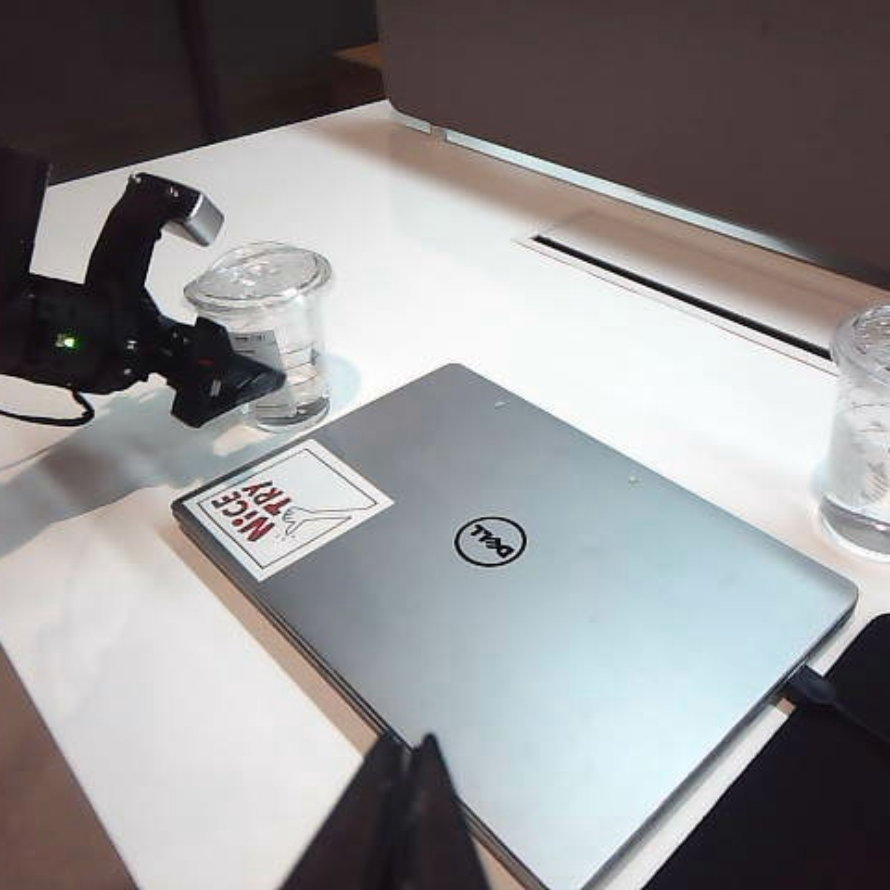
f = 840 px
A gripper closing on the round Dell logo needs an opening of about 39 mm.
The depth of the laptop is 428 mm.
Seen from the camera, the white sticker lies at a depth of 499 mm.
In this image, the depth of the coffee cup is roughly 538 mm.
